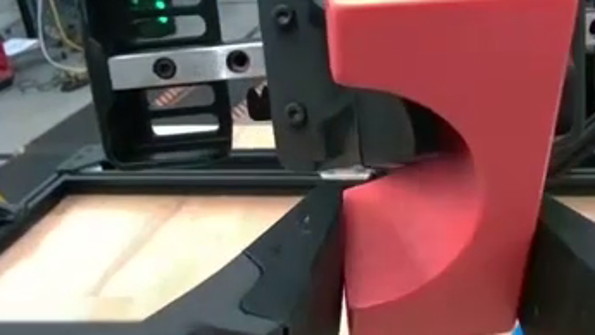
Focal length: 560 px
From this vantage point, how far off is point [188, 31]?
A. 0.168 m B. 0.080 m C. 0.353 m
A.
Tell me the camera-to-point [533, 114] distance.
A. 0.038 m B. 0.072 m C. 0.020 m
B.
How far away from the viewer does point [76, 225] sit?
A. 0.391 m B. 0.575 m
B.
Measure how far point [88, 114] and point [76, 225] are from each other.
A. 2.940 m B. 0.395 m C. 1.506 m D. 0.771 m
A.
